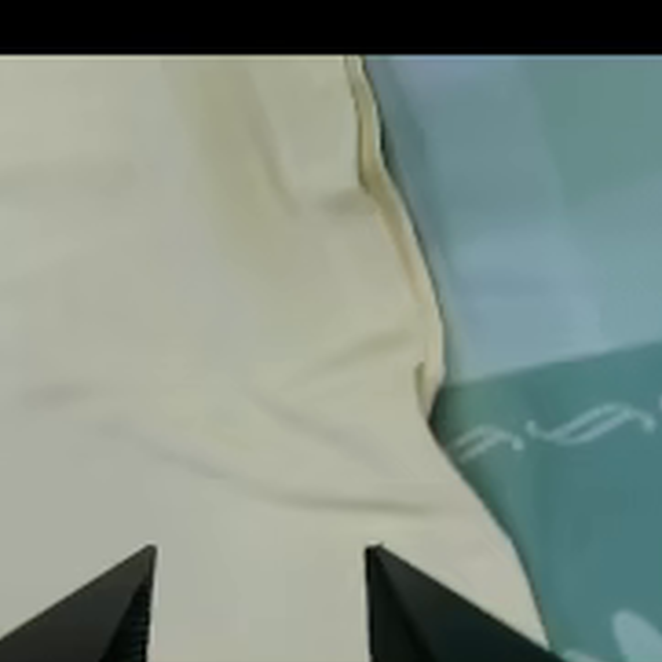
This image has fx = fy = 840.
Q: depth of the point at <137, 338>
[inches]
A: Approx. 12.7 in.
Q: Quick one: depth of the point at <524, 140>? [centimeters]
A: Approx. 23.1 cm.
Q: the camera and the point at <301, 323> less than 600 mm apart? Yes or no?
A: Yes.
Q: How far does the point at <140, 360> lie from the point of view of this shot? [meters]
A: Approx. 0.324 m.
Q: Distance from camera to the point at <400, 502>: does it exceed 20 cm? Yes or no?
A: Yes.
